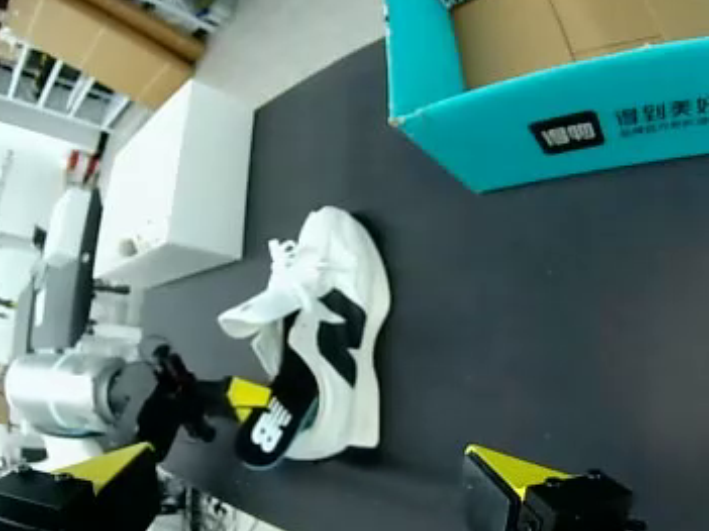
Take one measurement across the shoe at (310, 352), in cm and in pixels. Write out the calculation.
Real size: about 23.8 cm
Edge pixels: (296, 242), (324, 457)
Apparent size = sqrt((324 - 296)^2 + (457 - 242)^2) = 217 px
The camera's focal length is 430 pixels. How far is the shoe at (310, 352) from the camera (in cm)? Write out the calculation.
Distance from the camera = focal length * real size / apparent size = 430 * 23.8 / 217 = 47.2 cm
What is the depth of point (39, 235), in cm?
285.5
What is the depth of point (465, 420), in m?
0.386
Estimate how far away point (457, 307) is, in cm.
41.5
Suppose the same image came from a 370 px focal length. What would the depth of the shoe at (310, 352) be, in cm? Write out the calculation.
Distance from the camera = focal length * real size / apparent size = 370 * 23.8 / 217 = 40.6 cm
